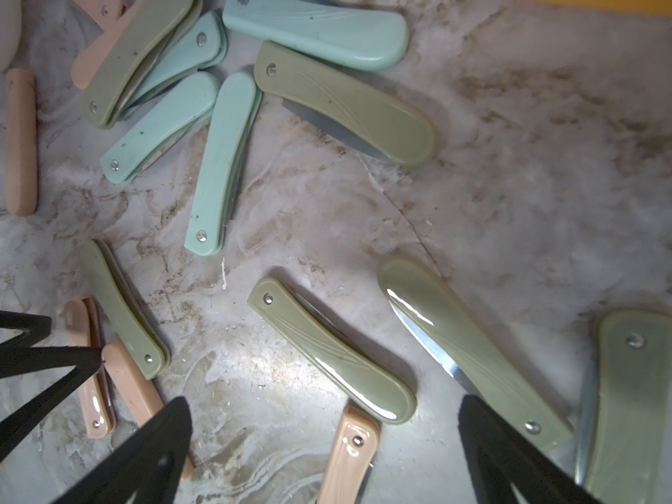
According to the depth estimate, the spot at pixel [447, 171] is 130 mm from the camera.
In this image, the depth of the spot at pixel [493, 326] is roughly 131 mm.
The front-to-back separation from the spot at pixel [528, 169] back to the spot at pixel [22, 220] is 98 mm.
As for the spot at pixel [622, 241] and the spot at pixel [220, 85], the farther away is the spot at pixel [220, 85].
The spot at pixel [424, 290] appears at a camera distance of 127 mm.
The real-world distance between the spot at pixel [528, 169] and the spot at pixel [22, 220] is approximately 348 mm.
